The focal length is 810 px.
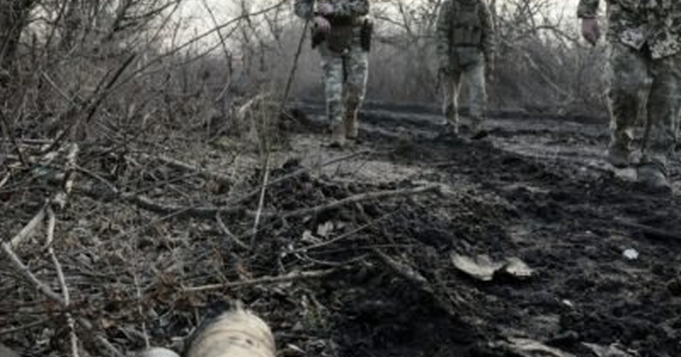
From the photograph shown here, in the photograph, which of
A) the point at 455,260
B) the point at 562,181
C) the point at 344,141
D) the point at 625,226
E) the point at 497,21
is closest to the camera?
the point at 455,260

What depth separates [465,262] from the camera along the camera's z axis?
150 inches

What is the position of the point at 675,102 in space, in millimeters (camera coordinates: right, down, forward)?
(2442, -553, 5772)

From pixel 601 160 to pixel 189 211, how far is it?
4.91 m

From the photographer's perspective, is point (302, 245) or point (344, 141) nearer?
point (302, 245)

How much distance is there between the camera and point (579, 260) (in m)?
3.98

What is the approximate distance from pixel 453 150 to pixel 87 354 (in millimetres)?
5997

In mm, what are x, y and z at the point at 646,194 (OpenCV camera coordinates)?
(2115, 112, 5482)

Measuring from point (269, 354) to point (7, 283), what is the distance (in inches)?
58.4

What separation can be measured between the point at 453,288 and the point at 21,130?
9.07ft

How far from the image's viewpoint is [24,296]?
3.14 m

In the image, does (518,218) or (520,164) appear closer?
(518,218)

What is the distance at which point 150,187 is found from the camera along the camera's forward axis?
4.97m

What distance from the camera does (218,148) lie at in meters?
6.62

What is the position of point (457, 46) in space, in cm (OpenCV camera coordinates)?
(139, -156, 955)

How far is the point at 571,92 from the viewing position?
17000 millimetres

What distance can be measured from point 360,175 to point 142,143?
6.25 ft

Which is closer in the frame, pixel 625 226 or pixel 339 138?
pixel 625 226

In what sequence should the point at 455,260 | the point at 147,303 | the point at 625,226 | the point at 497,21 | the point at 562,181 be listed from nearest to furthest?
1. the point at 147,303
2. the point at 455,260
3. the point at 625,226
4. the point at 562,181
5. the point at 497,21

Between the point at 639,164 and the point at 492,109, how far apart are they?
1044cm

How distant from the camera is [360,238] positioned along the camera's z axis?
4.06 m

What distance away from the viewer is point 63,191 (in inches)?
151

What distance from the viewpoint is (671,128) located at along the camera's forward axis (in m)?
5.77
